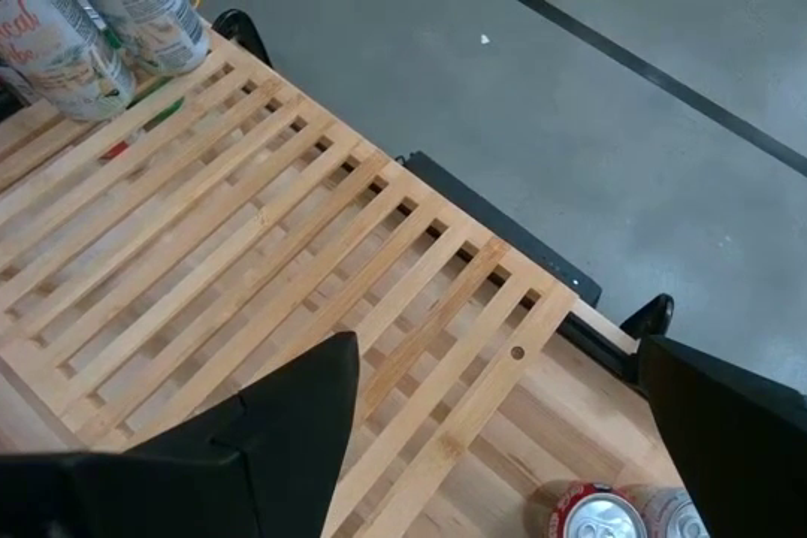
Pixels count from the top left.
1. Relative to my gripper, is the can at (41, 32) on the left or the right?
Left.
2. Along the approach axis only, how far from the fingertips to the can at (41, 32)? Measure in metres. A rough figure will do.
0.22 m.
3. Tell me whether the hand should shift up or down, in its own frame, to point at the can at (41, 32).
Up.
